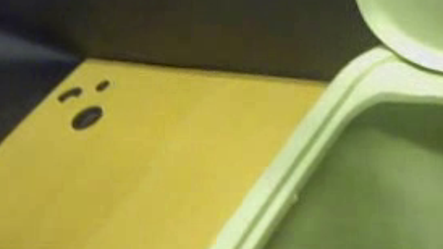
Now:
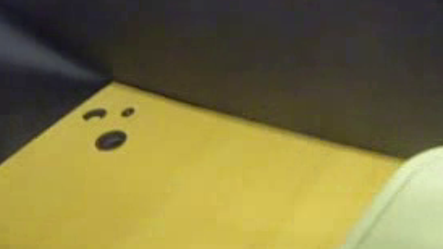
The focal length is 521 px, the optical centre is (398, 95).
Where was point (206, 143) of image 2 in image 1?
[182, 105]
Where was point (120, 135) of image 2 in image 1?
[96, 110]
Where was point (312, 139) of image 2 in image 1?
[294, 85]
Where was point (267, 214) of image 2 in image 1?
[252, 171]
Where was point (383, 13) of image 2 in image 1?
out of view
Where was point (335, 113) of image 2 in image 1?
[309, 51]
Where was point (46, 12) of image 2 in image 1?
out of view
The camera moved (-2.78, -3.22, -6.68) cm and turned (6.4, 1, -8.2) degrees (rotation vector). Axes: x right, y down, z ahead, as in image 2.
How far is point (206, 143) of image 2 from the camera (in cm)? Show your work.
Same point in image 1: (182, 105)
Lens distortion: too large to triangulate
Estimated depth ≈ 72.0 cm
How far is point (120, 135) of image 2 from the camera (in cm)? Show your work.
Same point in image 1: (96, 110)
Lens distortion: too large to triangulate
Estimated depth ≈ 72.7 cm
